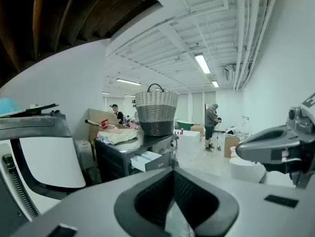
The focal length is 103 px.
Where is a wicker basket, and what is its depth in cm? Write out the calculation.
Pixel: (156, 111)
Endpoints: (136, 107), (174, 113)
Size in pixels = √((174 - 136)² + (113 - 107)²) = 38 px
Physical size ≈ 36.4 cm
Distance from the camera = focal length × physical size / size in pixels = 103 × 36.4 / 38 = 98.7 cm
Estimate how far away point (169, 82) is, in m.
4.580
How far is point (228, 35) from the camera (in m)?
1.606
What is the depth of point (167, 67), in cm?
336.8
